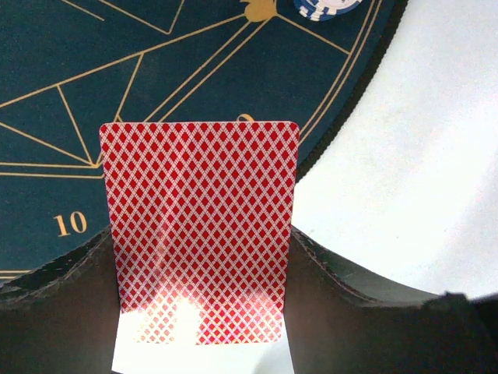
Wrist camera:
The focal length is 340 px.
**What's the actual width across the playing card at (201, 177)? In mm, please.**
Approximately 62 millimetres.

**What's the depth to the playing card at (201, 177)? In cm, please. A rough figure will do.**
I'd estimate 11 centimetres.

